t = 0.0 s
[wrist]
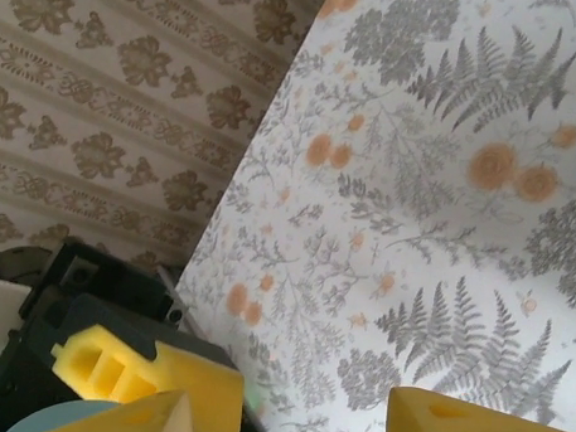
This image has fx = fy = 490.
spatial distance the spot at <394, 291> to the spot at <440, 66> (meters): 0.22
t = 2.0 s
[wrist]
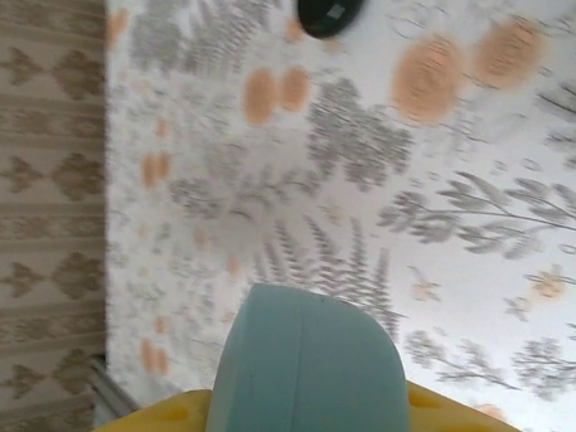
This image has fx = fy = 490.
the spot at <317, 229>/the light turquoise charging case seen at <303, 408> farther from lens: spot at <317, 229>
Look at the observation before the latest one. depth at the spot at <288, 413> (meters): 0.47
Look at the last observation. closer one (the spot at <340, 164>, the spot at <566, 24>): spot at <566, 24>
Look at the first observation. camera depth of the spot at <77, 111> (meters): 0.63
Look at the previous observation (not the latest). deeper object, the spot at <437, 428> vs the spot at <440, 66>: spot at <440, 66>
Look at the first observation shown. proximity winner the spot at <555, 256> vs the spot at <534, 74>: spot at <555, 256>
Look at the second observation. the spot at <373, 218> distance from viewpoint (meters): 0.27
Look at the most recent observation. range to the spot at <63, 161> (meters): 0.68
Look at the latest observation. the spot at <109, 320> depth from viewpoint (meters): 0.65
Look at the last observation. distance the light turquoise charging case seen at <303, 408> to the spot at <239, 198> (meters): 0.32
